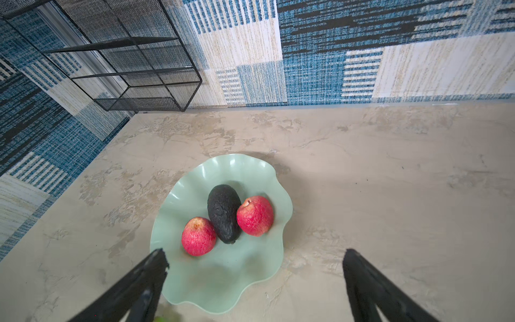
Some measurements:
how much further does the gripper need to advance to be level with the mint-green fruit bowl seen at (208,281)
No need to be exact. around 97 millimeters
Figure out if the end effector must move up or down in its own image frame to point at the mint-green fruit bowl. down
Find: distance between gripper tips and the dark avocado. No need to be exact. around 209 millimeters
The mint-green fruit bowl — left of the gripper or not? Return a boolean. true
